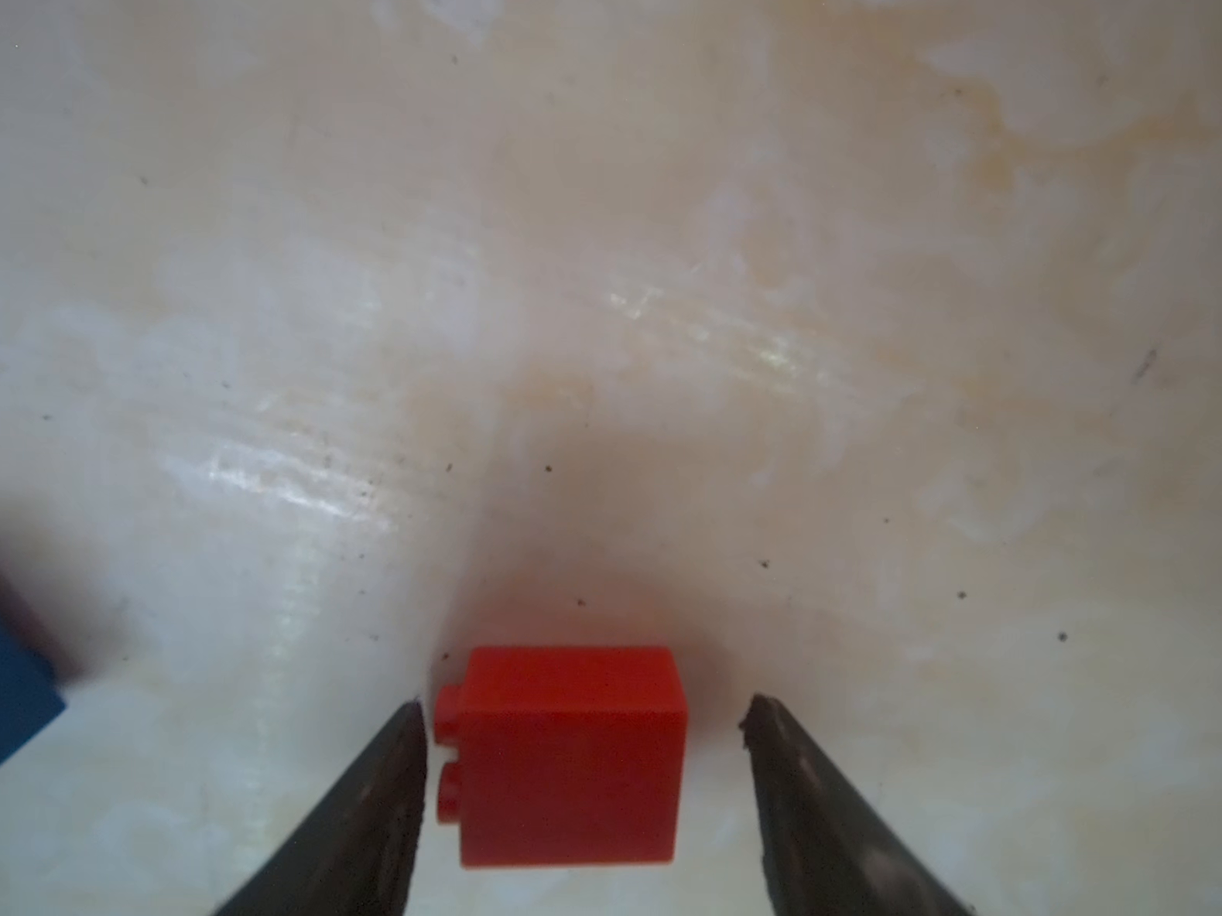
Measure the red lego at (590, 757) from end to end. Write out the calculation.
True size ~ 3.8 cm
Edge pixels: (458, 757), (682, 757)
Size in the image = 682 - 458 = 224 px
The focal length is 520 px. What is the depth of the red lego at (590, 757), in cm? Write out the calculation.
Depth = focal length * true size / size in the image = 520 * 3.8 / 224 = 8.8 cm
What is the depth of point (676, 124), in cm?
7.9
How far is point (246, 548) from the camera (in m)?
0.09
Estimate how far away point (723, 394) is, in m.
0.09
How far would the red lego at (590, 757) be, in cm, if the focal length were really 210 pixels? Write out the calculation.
Depth = focal length * true size / size in the image = 210 * 3.8 / 224 = 3.6 cm
